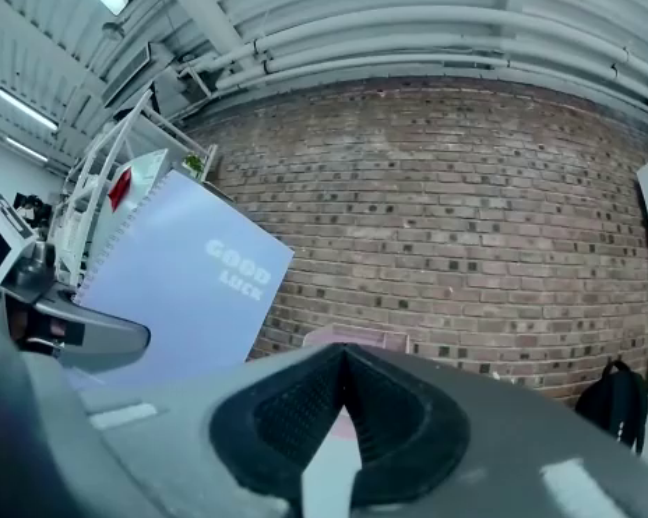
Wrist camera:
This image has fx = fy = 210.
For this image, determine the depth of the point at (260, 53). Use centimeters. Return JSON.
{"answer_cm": 98.9}
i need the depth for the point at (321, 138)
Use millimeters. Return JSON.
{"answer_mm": 1115}
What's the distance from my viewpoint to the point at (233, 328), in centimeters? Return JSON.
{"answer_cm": 21.5}
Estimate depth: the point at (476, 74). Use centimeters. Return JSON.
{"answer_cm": 85.9}
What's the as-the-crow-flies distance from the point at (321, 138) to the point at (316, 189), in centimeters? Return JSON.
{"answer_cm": 34.0}
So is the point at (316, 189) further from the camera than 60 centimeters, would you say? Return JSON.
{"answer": true}
